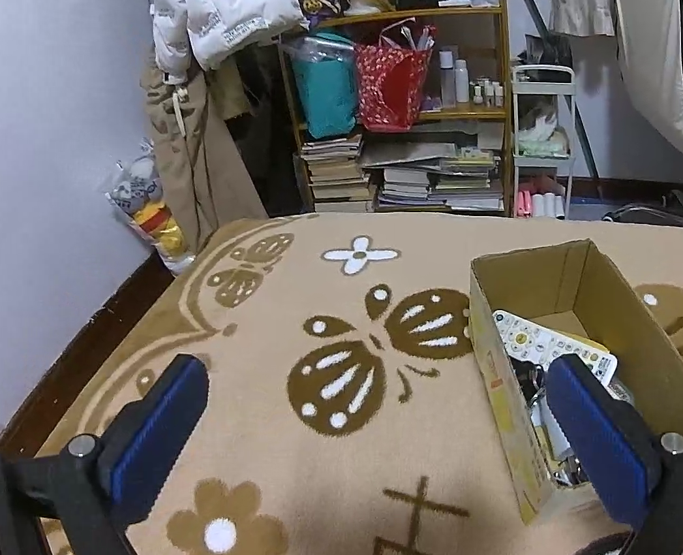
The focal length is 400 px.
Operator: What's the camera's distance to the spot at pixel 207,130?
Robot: The depth is 118.0 centimetres.
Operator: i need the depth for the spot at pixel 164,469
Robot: About 8.2 centimetres from the camera.
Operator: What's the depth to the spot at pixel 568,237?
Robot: I'd estimate 56.5 centimetres.
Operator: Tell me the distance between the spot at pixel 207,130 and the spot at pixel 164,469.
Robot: Approximately 127.1 centimetres.
